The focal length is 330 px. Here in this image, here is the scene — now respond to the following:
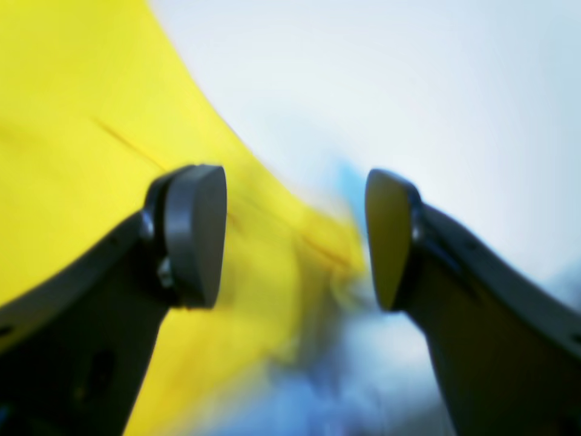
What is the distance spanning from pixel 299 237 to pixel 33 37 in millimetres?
221

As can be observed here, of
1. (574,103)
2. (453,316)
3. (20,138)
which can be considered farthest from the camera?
(20,138)

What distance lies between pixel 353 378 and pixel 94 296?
16.3cm

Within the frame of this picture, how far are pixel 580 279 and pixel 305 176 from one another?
149 mm

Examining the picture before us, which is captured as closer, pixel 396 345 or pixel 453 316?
pixel 453 316

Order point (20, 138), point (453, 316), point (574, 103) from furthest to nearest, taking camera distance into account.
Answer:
1. point (20, 138)
2. point (574, 103)
3. point (453, 316)

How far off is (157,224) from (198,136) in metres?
0.130

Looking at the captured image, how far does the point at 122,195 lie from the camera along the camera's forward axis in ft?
0.698

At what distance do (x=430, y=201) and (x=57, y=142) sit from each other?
0.778 feet

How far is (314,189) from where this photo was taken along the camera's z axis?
0.622ft

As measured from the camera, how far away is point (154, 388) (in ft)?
0.705

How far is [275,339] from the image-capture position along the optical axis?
19.8 cm

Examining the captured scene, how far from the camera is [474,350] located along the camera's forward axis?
6.5 centimetres

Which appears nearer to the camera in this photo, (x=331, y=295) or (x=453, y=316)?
(x=453, y=316)

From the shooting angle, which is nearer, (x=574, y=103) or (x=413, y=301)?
(x=413, y=301)

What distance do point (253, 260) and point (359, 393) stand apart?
0.097m

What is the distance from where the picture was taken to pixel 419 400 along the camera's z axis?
0.183m

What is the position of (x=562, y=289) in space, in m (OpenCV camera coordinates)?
(0.137, 0.036, 0.165)

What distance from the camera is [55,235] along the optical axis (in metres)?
0.223

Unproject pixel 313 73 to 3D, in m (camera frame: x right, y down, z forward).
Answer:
(0.013, -0.081, 0.185)

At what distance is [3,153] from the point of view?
0.228 m

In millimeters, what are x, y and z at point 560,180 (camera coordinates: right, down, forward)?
(136, -19, 164)

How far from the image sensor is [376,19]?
17.6 cm
